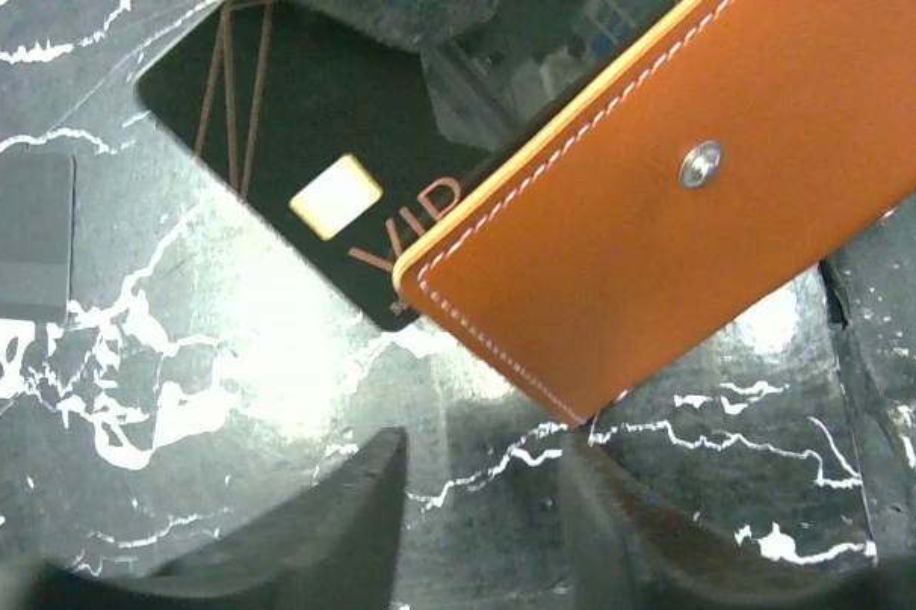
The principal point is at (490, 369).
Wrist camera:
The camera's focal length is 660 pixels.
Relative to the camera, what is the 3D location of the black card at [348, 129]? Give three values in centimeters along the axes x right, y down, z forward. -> (-1.9, -3.3, 8.8)
